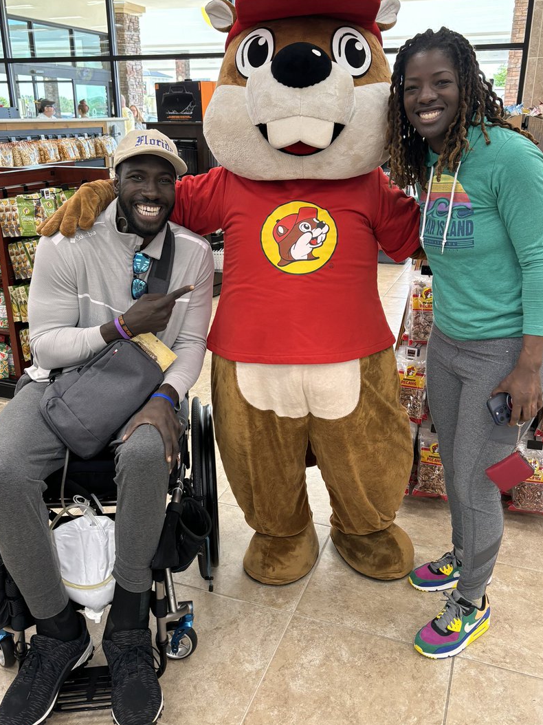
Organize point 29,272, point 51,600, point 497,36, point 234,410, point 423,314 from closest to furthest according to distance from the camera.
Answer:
point 51,600 < point 234,410 < point 423,314 < point 29,272 < point 497,36

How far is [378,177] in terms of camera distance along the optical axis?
73.9 inches

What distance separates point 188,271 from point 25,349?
2021mm

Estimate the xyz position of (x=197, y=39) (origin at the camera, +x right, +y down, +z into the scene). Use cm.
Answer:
(-98, -428, 828)

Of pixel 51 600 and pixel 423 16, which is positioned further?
pixel 423 16

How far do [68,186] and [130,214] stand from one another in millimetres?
2125

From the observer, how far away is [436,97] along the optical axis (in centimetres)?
147

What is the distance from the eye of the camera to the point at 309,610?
6.65ft

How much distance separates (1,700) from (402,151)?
5.82ft

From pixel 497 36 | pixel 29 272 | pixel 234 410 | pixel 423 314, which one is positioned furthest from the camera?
pixel 497 36

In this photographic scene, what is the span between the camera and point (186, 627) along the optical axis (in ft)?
5.94

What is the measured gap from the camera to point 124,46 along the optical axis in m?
8.70

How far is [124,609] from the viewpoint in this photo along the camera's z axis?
164cm

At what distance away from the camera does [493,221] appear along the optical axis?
1499 millimetres

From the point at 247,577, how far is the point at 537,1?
680 centimetres

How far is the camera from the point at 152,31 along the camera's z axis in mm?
8457

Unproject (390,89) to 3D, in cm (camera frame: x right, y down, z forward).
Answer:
(32, -72, 166)

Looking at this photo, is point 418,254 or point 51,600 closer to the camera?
point 51,600

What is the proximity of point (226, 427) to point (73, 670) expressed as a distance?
78cm

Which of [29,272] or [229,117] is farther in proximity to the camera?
[29,272]

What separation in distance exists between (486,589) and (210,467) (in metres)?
1.00

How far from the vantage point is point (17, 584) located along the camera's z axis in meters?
1.58

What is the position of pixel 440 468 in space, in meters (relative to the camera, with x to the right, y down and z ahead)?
(0.67, 0.42, 2.53)
